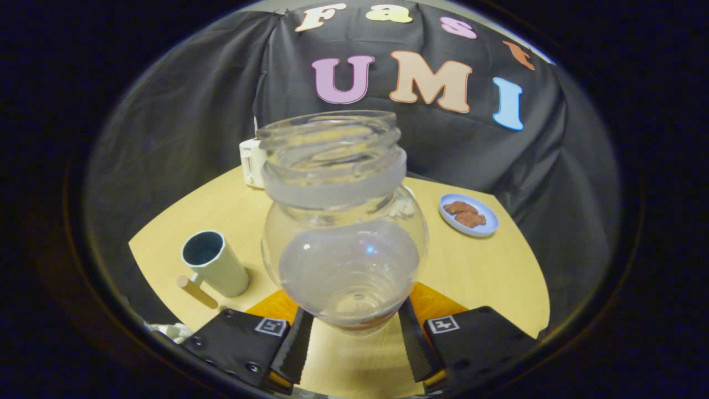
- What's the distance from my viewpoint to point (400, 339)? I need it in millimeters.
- 172 millimeters.
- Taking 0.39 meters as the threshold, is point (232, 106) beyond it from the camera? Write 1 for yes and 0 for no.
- 1
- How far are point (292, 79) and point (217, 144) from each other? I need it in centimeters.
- 55.7 centimeters.
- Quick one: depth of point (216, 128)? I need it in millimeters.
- 629 millimeters.
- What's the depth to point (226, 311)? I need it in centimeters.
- 6.1 centimeters.
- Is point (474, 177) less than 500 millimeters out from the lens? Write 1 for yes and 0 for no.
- 0
